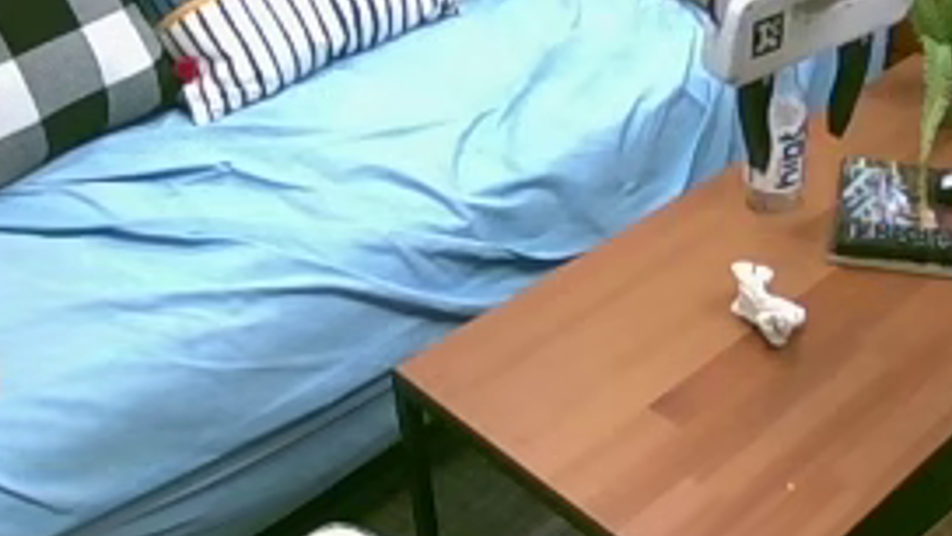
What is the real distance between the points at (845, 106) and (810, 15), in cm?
12.0
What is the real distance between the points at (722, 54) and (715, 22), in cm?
2.4
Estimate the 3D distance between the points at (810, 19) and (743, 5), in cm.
7.6
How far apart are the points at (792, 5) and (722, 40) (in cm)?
6.5
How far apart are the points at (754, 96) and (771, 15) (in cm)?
7.3
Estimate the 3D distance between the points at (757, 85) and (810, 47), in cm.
5.1
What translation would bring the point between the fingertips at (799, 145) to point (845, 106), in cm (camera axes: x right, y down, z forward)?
3.8, -3.2, -0.2
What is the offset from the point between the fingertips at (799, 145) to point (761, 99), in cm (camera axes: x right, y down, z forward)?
-3.7, -3.2, -7.7
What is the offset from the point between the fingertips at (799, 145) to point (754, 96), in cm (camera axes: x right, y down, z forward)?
-4.2, -3.5, -7.5
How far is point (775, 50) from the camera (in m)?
1.05
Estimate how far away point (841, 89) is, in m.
1.15
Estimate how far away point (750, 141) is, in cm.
112.3
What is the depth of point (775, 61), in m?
1.06
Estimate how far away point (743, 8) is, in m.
1.01
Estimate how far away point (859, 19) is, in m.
1.10
